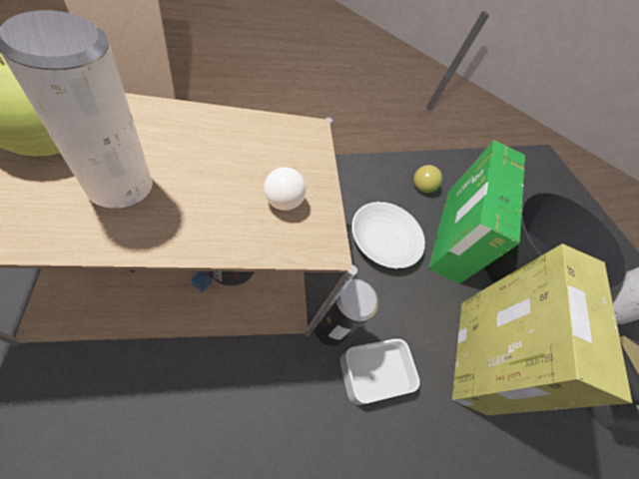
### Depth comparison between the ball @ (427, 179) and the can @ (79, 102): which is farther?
the ball

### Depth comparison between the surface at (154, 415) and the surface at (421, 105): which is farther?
the surface at (421, 105)

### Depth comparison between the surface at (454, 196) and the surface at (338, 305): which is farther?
the surface at (454, 196)

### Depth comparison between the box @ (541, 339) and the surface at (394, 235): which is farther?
the surface at (394, 235)

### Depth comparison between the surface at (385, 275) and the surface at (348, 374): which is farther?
the surface at (385, 275)

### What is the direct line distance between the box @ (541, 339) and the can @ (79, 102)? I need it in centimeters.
47.5 cm

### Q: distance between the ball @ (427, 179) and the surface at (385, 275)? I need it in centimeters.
23.1 cm

